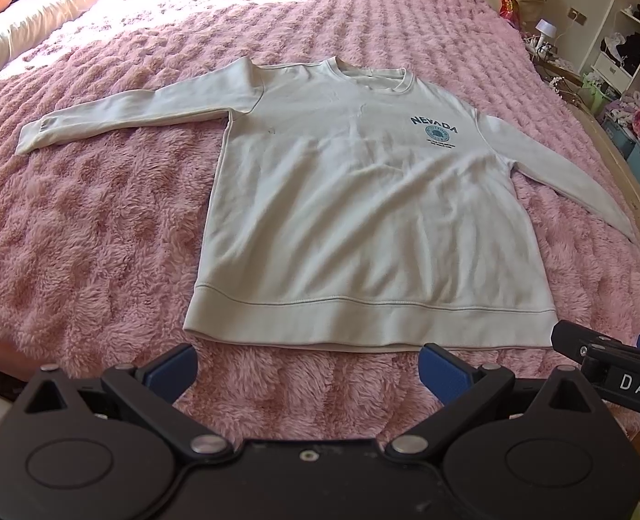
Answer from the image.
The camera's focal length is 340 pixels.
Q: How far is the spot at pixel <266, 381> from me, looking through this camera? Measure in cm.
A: 27.4 cm
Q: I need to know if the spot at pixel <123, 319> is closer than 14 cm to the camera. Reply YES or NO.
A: NO
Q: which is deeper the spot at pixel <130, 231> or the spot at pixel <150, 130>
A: the spot at pixel <150, 130>
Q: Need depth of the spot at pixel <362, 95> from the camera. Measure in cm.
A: 56.1 cm
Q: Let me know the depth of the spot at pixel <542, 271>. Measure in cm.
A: 37.3 cm
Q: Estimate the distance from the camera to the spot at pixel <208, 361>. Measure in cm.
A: 27.3 cm
